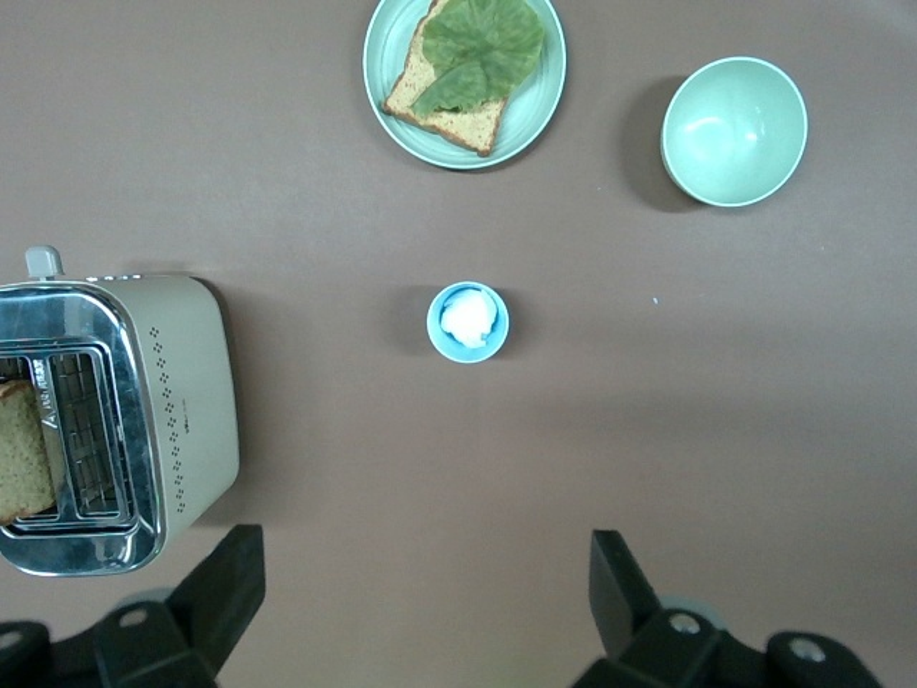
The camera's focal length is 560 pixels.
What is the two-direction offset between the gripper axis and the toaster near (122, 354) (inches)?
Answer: Go 10.2 inches to the left and 1.4 inches up.
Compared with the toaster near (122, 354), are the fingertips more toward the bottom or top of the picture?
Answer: The fingertips are closer to the bottom edge than the toaster near (122, 354).
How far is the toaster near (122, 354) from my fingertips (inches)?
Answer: I estimate 14.9 inches.
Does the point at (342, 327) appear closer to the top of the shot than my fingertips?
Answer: Yes.
